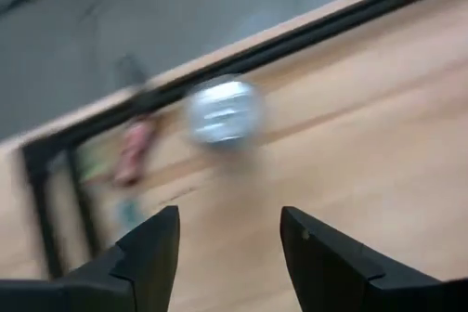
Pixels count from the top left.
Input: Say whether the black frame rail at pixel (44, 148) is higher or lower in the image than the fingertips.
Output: higher
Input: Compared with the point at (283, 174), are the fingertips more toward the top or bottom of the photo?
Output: bottom
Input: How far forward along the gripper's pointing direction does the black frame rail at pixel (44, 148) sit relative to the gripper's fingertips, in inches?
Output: 10.7 inches
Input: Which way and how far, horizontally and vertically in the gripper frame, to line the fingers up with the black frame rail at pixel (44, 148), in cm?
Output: left by 21.8 centimeters, down by 4.9 centimeters
